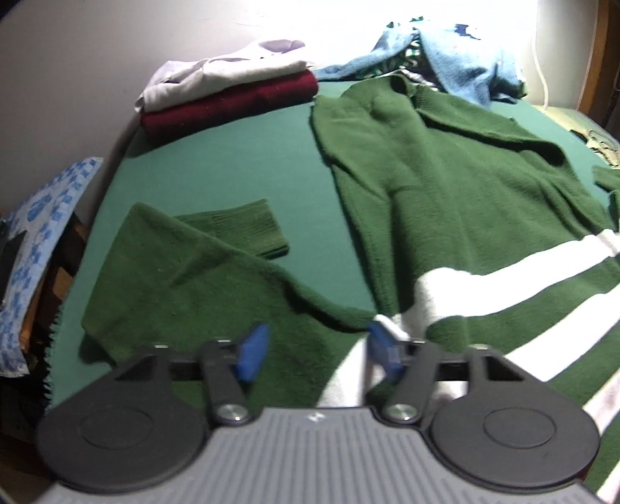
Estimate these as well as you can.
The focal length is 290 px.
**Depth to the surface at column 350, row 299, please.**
Around 7.3 inches.

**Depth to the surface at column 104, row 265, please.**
Around 7.1 inches.

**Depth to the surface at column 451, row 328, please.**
Around 5.3 inches.

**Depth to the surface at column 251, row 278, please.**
Around 7.5 inches.

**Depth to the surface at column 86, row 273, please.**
Around 8.7 inches.

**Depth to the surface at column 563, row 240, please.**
Around 7.6 inches.

